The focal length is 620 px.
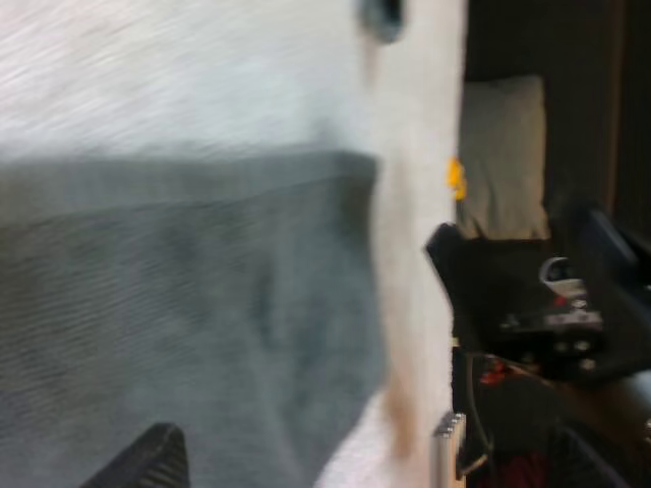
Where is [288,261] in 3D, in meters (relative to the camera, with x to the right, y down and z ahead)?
(-0.024, 0.003, 0.289)

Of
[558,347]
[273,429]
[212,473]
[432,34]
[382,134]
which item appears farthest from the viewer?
[432,34]

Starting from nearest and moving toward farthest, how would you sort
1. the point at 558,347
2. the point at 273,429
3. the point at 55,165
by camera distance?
the point at 55,165, the point at 273,429, the point at 558,347

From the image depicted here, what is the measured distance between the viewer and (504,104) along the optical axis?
913 millimetres

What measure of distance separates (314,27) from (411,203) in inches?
8.44

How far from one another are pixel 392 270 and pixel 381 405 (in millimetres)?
97

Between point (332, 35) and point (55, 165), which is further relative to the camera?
point (332, 35)

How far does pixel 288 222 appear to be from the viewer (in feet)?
0.94

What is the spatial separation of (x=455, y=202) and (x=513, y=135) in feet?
1.05

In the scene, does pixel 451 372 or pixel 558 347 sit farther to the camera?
pixel 451 372

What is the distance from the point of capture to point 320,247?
0.32 metres

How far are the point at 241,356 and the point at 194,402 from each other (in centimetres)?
3.4

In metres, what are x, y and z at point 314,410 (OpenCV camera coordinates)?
(-0.013, 0.082, 0.330)

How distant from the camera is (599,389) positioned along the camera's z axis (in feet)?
1.06

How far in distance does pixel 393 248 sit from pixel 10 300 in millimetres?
321

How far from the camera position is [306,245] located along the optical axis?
1.009 feet

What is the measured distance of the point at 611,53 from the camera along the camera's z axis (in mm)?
901

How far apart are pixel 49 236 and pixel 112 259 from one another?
25mm

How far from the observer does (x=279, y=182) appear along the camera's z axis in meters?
0.28

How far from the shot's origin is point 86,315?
0.574 feet

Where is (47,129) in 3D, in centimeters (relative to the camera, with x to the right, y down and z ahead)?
(-7.3, -3.1, 15.6)

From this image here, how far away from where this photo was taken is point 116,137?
0.18m

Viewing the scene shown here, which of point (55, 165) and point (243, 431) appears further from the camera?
point (243, 431)
